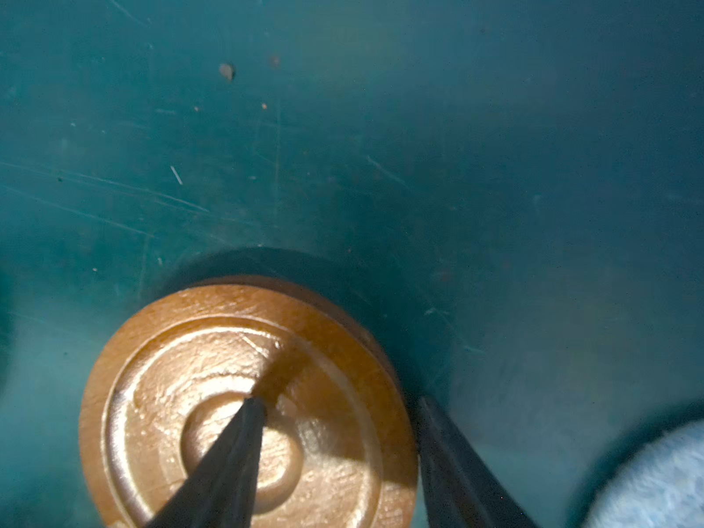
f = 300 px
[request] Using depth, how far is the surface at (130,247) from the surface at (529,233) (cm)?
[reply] ~12.6 centimetres
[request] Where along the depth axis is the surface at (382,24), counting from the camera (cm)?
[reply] ~8.1 centimetres
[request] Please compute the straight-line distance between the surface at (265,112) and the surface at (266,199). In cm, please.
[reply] ~2.4 centimetres
